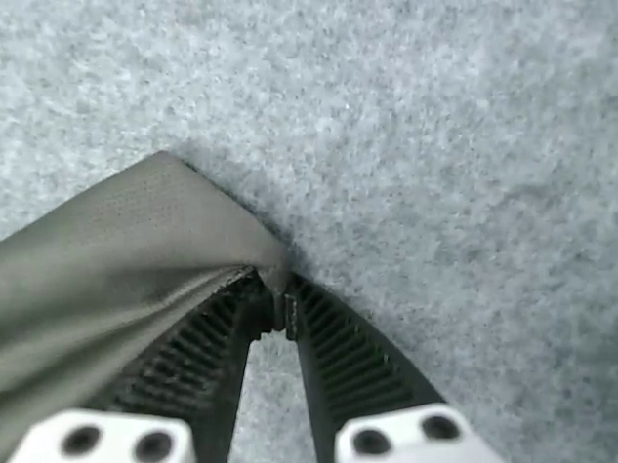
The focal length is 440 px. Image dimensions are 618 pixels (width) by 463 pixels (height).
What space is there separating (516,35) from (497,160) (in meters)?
0.029

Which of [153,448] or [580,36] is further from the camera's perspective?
[580,36]

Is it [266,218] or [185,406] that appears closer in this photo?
[185,406]

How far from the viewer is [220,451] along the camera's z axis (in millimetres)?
89

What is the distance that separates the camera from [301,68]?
11.2cm

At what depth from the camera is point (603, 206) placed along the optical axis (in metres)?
0.109

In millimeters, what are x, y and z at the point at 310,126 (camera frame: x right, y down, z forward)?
(1, -27, 114)

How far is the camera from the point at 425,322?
12.1 cm

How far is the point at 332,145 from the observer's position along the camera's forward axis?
0.114m

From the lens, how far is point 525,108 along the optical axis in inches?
4.21

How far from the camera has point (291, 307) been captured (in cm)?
11.7

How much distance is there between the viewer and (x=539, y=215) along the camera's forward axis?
0.112m

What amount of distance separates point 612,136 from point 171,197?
0.111 meters

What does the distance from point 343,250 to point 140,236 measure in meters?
0.056

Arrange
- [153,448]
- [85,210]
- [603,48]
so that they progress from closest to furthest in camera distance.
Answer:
[153,448], [603,48], [85,210]

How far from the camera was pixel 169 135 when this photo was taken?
0.391 ft

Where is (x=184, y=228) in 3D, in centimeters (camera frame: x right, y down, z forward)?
(-3.4, -0.1, 12.0)

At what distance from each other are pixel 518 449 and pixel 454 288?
0.166 feet

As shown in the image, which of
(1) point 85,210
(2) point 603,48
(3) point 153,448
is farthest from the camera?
(1) point 85,210

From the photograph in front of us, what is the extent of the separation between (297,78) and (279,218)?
0.120ft

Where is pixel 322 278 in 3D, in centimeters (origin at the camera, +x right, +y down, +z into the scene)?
(0.4, 1.3, 12.2)
